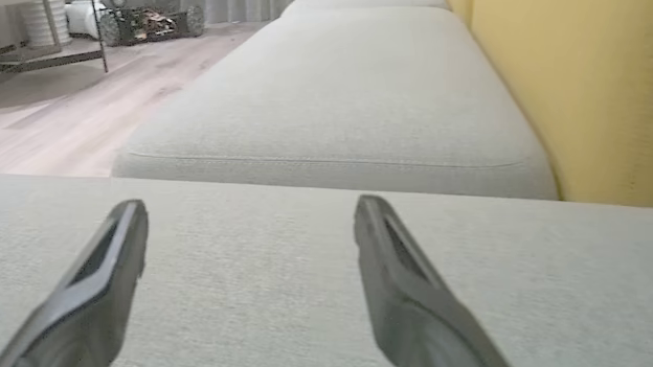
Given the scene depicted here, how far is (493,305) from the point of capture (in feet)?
0.988

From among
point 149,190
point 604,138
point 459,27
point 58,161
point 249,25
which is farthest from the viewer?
point 249,25

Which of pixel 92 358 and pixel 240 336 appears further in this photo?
pixel 240 336

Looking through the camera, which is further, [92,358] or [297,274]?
[297,274]

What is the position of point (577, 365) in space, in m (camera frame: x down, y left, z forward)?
(0.086, -0.116, 0.264)

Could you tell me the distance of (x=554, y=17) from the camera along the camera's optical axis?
0.721m

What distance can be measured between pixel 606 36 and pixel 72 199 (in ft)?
1.768

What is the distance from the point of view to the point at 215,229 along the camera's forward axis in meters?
0.380

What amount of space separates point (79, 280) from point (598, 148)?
59.3 cm

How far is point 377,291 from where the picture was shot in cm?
9.2

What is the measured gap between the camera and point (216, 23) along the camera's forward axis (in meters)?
3.754

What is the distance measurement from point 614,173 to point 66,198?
1.754ft

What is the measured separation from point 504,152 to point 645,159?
0.136 meters

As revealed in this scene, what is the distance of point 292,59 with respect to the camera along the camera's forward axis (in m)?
0.938

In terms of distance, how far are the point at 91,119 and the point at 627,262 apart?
71.84 inches

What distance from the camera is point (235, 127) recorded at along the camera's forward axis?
66.8 cm

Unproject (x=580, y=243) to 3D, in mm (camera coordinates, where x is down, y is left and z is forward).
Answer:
(39, -166, 372)

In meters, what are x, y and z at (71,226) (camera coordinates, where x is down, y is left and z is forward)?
(0.035, 0.204, 0.390)

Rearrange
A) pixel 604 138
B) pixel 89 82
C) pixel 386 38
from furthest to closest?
pixel 89 82 → pixel 386 38 → pixel 604 138

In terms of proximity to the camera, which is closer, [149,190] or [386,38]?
[149,190]

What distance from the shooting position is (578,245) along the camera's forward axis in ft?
1.209

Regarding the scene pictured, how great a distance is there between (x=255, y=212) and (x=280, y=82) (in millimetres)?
421

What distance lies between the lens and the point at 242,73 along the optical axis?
86.8 cm
